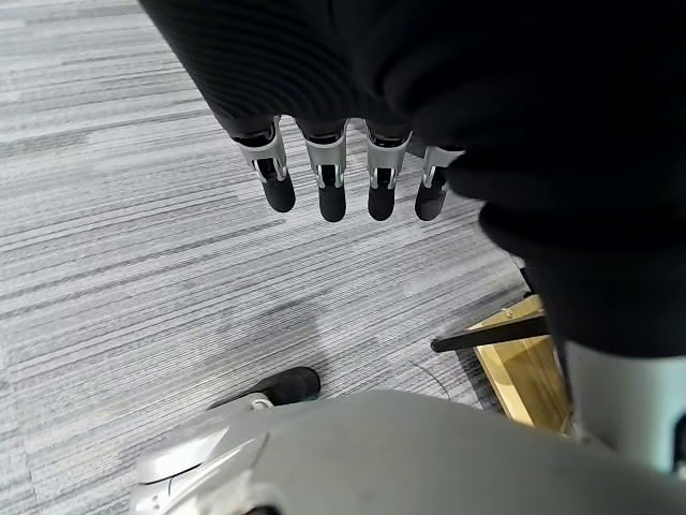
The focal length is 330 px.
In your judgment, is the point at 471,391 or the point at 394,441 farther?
the point at 471,391

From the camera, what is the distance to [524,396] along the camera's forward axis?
1.781 feet

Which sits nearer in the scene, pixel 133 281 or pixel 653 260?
pixel 653 260

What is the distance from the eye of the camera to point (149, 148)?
0.597 meters

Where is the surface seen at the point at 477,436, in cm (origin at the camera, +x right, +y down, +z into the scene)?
(3.3, 4.1, 8.7)

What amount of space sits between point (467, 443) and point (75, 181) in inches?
27.41

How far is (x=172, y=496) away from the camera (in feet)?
0.920

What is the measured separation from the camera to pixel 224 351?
530mm

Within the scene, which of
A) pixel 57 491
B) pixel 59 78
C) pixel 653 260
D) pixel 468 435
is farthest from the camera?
pixel 59 78

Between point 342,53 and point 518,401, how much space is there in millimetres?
594

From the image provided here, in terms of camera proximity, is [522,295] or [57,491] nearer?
[57,491]

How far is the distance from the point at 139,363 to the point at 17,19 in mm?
691

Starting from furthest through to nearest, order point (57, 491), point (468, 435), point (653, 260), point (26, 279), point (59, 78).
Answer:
1. point (59, 78)
2. point (26, 279)
3. point (57, 491)
4. point (468, 435)
5. point (653, 260)

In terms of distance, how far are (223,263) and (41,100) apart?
42.6 centimetres

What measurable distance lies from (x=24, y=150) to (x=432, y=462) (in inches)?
30.05

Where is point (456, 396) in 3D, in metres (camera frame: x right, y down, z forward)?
(0.189, 0.214, 0.603)

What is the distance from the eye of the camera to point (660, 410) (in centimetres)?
6.5

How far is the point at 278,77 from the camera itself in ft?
0.254

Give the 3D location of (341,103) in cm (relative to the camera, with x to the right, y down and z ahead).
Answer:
(-0.2, -4.4, 8.6)

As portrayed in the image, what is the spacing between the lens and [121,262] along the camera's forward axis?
1.741 ft

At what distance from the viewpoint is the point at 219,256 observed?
0.570 metres

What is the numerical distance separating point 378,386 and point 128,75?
2.415 feet

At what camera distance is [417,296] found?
0.641 m
